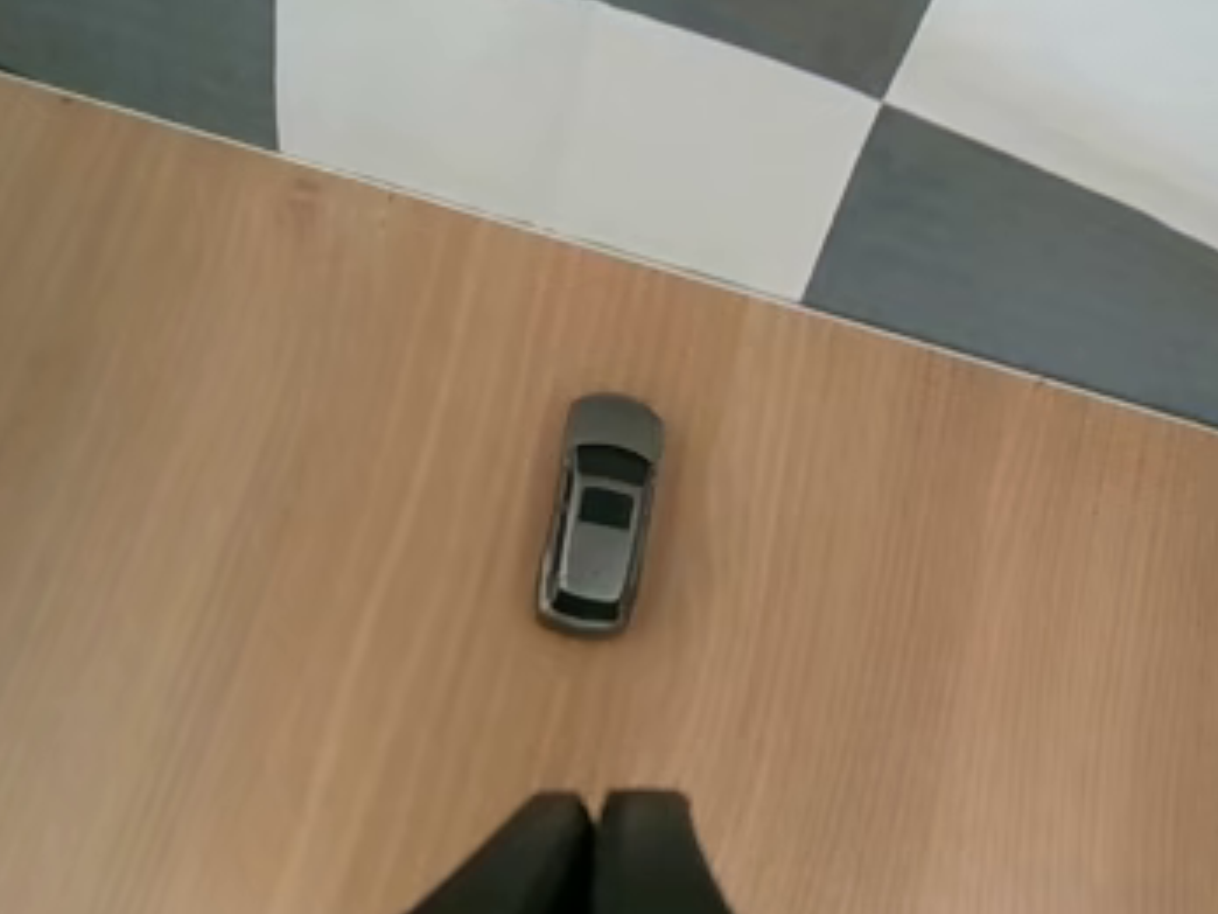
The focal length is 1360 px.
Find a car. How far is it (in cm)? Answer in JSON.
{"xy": [614, 439], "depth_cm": 36.7}
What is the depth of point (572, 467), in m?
0.360
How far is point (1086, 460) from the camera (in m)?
0.413
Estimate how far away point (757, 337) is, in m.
0.403
